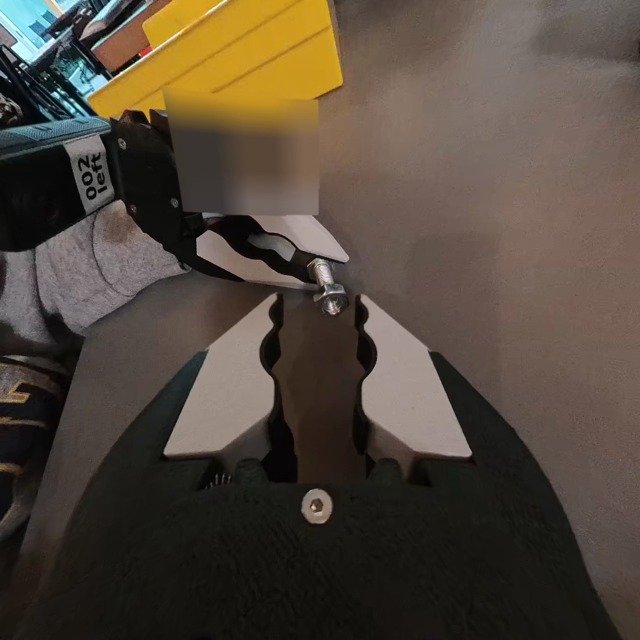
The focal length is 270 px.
Operator: depth of the nut at [329, 294]
(Unit: m) Just the number.
Robot: 0.142
Operator: I want to know how far the yellow bin at [242, 52] is from the camera. (Unit: m) Just the number.
Robot: 0.266
Operator: From this vantage point, how far off is the spot at [153, 568] in m? Just the number.
Robot: 0.043
Operator: Depth ordering question: the grey table at [485, 207] in front of the spot at [432, 341] relative to the camera?
Robot: nope
Operator: How far apart are the grey table at [485, 207] and the spot at [65, 195] in real space, point to point in m? Just the number.
Robot: 0.241
Operator: Is the spot at [182, 308] more than 0.1 meters from where the picture was taken?
Robot: yep
